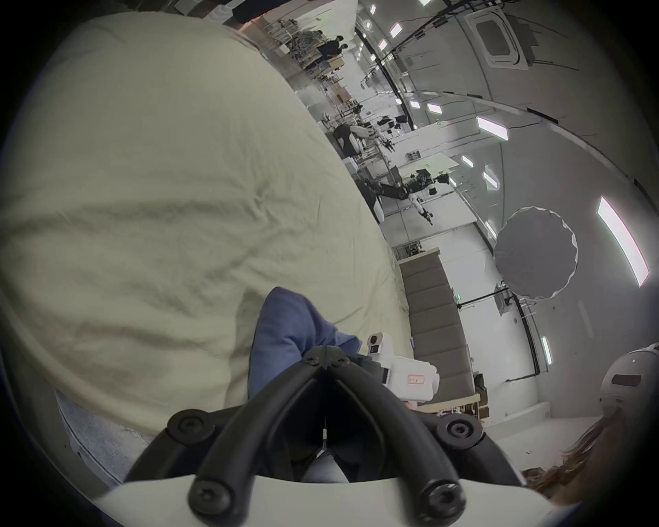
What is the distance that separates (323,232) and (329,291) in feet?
0.483

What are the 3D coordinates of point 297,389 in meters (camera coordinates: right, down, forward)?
(-0.014, 0.053, 0.071)

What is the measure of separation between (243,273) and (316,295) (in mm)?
159

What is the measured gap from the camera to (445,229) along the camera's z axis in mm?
2776

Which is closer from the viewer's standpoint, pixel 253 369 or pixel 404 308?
pixel 253 369

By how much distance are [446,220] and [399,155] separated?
3663 millimetres

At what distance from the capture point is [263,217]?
277 mm

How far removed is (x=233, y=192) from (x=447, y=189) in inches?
166.71

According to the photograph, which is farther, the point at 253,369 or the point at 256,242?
the point at 256,242

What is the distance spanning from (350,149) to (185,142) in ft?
13.445

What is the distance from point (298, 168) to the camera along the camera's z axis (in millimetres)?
446

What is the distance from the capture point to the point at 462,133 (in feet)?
14.513

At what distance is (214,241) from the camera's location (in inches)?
7.45

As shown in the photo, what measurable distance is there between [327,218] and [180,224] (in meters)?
0.392

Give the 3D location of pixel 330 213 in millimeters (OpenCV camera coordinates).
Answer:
(3, -147, 545)

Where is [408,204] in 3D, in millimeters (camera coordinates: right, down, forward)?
(1638, -1251, 3718)

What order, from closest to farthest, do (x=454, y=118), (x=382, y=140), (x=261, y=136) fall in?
(x=261, y=136) < (x=382, y=140) < (x=454, y=118)

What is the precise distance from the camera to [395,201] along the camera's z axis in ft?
13.132

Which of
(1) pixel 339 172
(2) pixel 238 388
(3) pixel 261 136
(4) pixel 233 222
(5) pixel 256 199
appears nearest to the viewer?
(2) pixel 238 388

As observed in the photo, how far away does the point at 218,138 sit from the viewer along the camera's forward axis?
227 millimetres

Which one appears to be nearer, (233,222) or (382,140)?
(233,222)

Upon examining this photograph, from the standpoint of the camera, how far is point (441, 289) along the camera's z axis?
4.146ft

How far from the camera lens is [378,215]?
9.350ft
